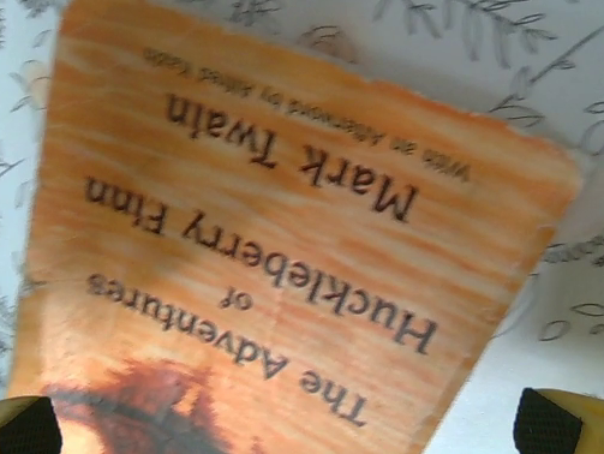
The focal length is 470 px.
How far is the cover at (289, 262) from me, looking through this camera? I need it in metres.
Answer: 0.100
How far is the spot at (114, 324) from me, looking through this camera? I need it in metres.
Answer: 0.115
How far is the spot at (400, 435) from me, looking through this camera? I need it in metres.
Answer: 0.105
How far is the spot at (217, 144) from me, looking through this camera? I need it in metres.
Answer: 0.095
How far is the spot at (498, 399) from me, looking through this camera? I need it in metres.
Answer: 0.115
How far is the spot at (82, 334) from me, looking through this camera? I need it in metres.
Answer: 0.118
